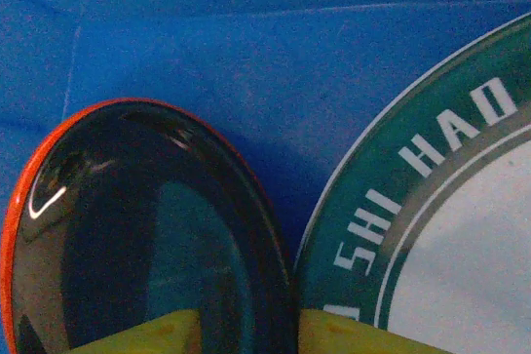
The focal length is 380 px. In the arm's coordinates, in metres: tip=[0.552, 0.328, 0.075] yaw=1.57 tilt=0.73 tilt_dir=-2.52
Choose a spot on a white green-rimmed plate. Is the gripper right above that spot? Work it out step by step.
White green-rimmed plate: at (437, 193)
Where the gripper would land: (277, 315)
Gap right in the picture ≈ 0.042 m
Gap up in the picture ≈ 0.034 m
Picture right, in the arm's axes = (cos(yaw), sin(yaw)) = (cos(1.57), sin(1.57)) = (0.001, 1.000)
Picture up, in the arm's axes = (-sin(yaw), cos(yaw)) = (-1.000, 0.001)
Move = gap right × picture right + gap up × picture up = 0.042 × (0.001, 1.000) + 0.034 × (-1.000, 0.001) = (-0.034, 0.042) m
Goal = tip + move = (0.552, 0.328) + (-0.034, 0.042) = (0.518, 0.370) m
Length of the move = √((-0.034)² + 0.042²) = 0.054 m
Lined up (within 0.02 m)? 0.054 ≥ 0.02, so no
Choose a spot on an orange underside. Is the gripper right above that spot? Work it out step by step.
Orange underside: at (14, 232)
Where the gripper would land: (277, 315)
Gap right in the picture ≈ -0.119 m
Gap up in the picture ≈ 0.024 m
Picture right, in the arm's axes = (cos(yaw), sin(yaw)) = (cos(1.57), sin(1.57)) = (0.001, 1.000)
Picture up, in the arm's axes = (-sin(yaw), cos(yaw)) = (-1.000, 0.001)
Move = gap right × picture right + gap up × picture up = -0.119 × (0.001, 1.000) + 0.024 × (-1.000, 0.001) = (-0.024, -0.119) m
Goal = tip + move = (0.552, 0.328) + (-0.024, -0.119) = (0.528, 0.209) m
Length of the move = √((-0.024)² + (-0.119)²) = 0.121 m
Lined up (within 0.02 m)? 0.121 ≥ 0.02, so no
